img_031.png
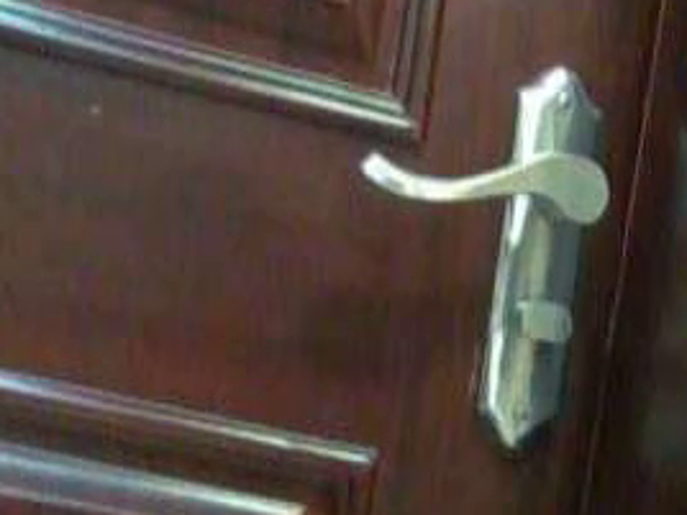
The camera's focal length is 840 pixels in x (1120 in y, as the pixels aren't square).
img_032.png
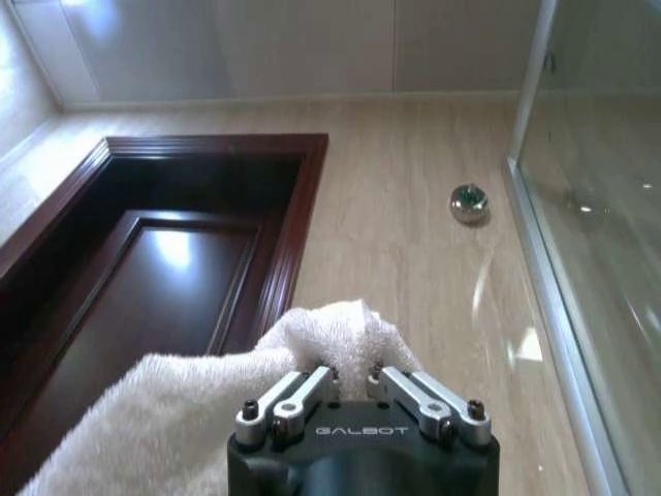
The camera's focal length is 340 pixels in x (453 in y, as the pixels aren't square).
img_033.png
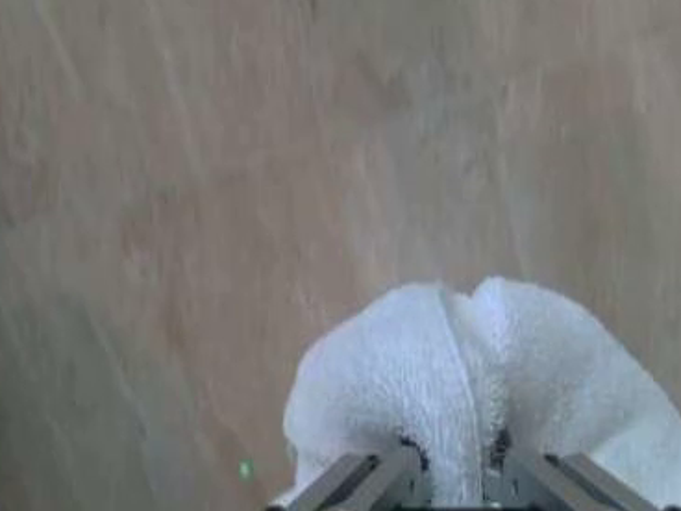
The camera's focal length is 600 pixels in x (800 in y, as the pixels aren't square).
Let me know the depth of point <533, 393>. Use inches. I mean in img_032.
22.5 in
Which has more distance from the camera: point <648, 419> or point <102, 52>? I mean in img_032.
point <102, 52>
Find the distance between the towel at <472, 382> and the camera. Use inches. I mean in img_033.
7.0 in
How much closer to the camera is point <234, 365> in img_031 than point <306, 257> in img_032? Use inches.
15.2 in
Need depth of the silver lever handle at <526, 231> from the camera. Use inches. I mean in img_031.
16.4 in
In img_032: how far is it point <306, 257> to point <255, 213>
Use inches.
13.9 in
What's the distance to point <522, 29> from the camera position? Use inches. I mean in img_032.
39.8 in
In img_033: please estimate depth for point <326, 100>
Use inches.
10.5 in
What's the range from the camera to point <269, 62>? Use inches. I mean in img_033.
10.4 in
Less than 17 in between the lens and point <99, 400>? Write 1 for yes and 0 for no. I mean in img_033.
1
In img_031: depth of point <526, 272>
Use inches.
16.5 in
